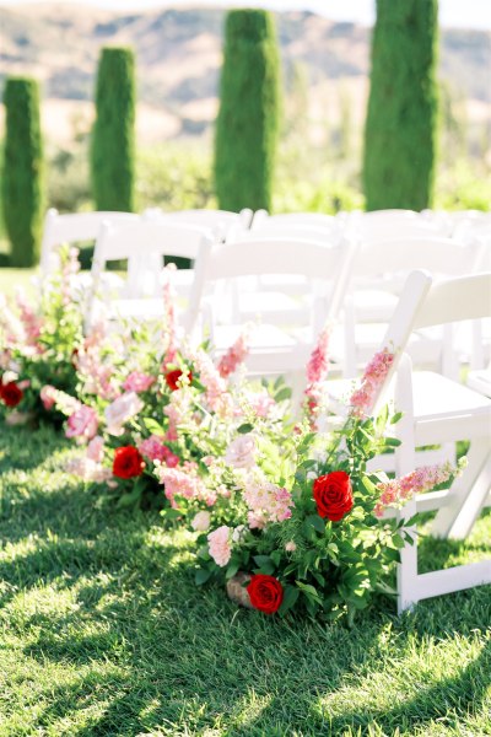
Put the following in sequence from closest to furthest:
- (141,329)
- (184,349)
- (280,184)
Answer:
(184,349)
(141,329)
(280,184)

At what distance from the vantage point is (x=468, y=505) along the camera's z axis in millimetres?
3262

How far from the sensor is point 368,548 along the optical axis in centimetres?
279

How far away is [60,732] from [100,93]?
42.1ft

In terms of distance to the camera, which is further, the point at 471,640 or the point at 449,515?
the point at 449,515

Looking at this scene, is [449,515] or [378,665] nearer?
[378,665]

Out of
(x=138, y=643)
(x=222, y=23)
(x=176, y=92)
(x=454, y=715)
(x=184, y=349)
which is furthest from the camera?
(x=176, y=92)

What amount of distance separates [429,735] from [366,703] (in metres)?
0.19

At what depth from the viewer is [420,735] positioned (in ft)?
7.12

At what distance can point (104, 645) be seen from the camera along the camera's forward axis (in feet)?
8.70

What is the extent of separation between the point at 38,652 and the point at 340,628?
2.80 feet

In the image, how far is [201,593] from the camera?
2.94 m

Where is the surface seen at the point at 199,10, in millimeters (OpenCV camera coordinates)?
(-2788, -21669, 57094)

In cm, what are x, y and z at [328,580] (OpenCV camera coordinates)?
(24, 62, 276)

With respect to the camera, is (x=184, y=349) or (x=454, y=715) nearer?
(x=454, y=715)

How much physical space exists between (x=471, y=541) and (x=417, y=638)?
2.55 feet

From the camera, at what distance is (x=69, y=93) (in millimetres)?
51312

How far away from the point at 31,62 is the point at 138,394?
173 feet

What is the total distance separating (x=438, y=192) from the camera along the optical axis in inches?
635

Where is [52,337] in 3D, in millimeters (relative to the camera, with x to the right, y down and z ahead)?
(-968, -157, 4719)

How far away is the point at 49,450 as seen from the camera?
446 cm

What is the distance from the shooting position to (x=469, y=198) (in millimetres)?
12469

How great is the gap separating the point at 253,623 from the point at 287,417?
72 centimetres
